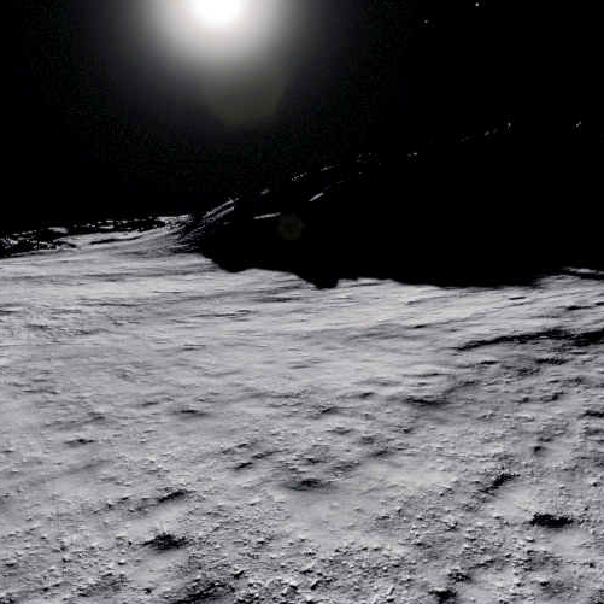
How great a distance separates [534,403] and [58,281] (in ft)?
129

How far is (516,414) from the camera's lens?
9087 millimetres

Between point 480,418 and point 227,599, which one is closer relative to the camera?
point 227,599

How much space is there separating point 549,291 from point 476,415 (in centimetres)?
1242

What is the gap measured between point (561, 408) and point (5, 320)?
2552cm

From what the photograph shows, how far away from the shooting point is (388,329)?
52.7 feet

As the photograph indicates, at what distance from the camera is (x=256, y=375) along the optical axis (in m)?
12.3

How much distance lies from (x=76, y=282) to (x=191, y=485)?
33.6 m

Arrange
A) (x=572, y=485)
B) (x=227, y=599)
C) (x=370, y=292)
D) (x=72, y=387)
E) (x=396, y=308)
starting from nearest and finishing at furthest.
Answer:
(x=227, y=599), (x=572, y=485), (x=72, y=387), (x=396, y=308), (x=370, y=292)

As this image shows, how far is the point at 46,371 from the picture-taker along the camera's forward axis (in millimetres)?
13420

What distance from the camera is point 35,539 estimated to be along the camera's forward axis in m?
6.20

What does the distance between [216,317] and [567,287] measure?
17.5m

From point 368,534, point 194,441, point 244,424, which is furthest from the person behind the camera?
point 244,424

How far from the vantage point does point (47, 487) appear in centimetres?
741

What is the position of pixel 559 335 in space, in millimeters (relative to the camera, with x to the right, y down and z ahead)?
(9052, 1190, 13348)

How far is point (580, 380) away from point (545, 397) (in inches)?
58.4

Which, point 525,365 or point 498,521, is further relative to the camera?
point 525,365

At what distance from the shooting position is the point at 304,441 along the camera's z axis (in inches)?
334

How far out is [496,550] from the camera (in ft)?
18.1

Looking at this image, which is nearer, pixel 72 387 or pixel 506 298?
pixel 72 387

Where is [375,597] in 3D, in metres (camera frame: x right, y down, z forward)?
(0.93, 3.72, 4.97)

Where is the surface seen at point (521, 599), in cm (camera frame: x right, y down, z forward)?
(270, 366, 481)

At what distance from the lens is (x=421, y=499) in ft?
21.6
